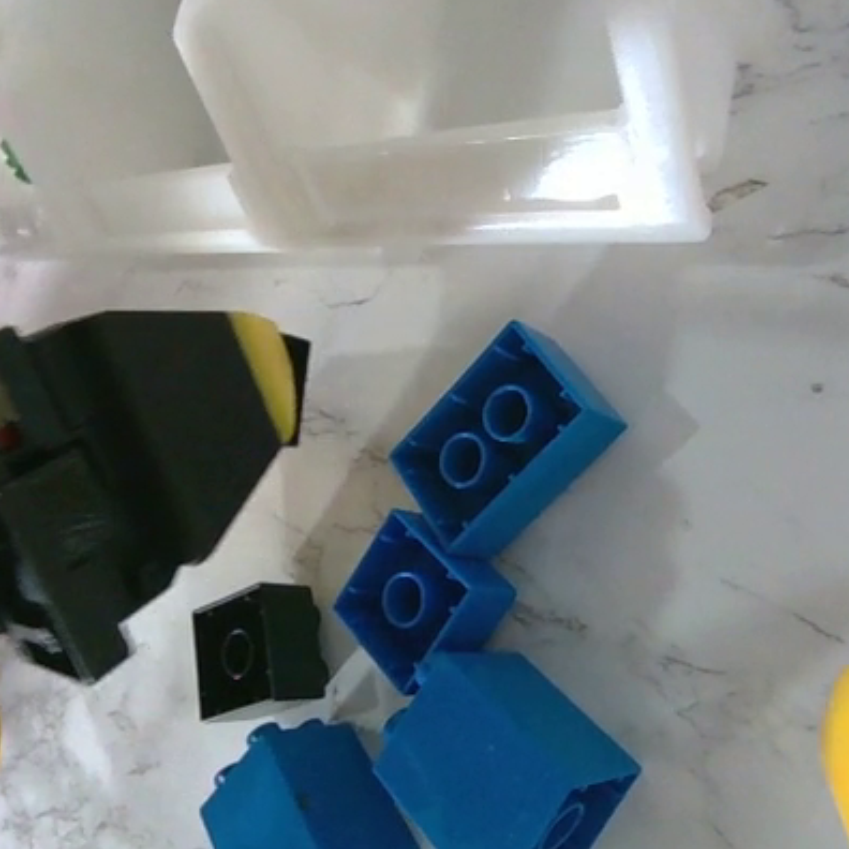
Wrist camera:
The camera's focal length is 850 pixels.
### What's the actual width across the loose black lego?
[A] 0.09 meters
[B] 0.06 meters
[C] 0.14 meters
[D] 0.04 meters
D

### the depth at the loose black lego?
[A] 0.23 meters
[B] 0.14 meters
A

